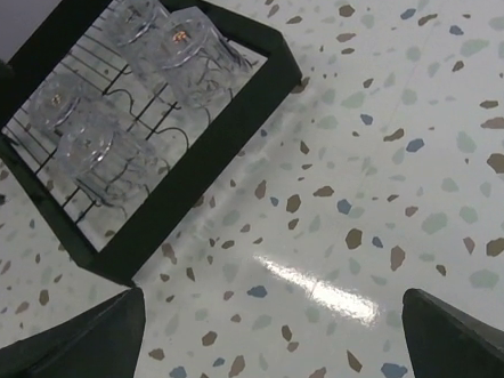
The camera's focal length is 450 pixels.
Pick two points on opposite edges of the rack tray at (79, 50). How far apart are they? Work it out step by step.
Real size ≈ 29.1 cm
Edges: (38, 209), (210, 4)
Size in pixels = sqrt((210 - 38)^2 + (209 - 4)^2) = 268 px
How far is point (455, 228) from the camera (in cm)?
35.0
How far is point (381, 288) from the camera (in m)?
0.36
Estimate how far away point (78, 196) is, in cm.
55.5
